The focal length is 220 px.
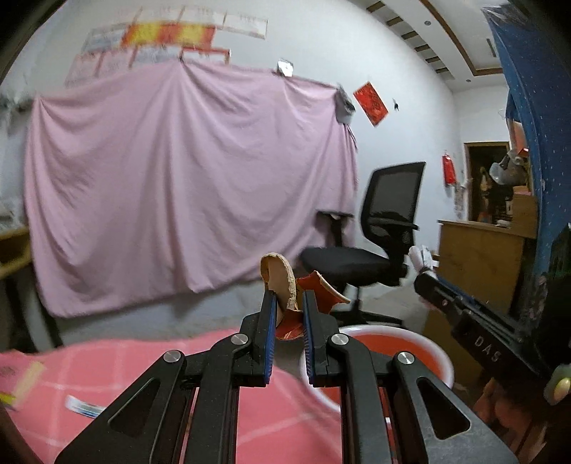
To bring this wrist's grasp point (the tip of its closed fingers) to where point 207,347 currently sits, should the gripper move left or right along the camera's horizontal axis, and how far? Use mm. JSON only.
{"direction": "left", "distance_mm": 122}

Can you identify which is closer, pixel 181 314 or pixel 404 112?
pixel 181 314

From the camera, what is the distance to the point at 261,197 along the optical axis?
40.97 inches

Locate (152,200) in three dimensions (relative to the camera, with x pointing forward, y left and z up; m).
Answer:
(0.787, 0.566, 0.172)

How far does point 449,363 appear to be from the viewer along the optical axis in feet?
0.869

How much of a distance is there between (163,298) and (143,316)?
14.7 centimetres

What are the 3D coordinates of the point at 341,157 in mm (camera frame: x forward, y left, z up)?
(1260, -341, 519)

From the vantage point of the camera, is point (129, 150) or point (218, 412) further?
point (129, 150)

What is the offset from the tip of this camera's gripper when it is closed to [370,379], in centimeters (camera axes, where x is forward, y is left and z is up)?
(-8.0, -2.4, -0.5)

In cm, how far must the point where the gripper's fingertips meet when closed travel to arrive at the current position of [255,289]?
101.7

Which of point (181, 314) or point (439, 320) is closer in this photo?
point (439, 320)

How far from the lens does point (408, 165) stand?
3.046ft

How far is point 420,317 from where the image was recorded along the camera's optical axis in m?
1.272

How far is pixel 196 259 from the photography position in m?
0.898

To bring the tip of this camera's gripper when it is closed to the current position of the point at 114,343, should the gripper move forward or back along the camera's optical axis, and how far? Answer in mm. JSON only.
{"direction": "forward", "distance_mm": 112}

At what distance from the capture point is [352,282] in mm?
816

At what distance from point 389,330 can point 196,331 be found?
3.025ft

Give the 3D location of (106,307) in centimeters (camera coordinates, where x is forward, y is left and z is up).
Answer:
(71.8, 83.2, -30.6)

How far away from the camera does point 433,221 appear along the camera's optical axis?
2080 millimetres

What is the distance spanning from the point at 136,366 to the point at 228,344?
0.269 m

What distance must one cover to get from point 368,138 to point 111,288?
180.9 cm

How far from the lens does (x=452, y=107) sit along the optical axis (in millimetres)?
2496

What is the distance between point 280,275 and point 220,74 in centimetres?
117.6

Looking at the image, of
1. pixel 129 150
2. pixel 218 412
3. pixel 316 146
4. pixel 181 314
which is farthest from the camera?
pixel 316 146

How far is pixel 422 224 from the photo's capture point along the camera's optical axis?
1.941 metres

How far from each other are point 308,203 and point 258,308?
62.6 cm

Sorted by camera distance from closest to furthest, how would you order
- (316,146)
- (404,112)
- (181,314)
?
(181,314)
(316,146)
(404,112)
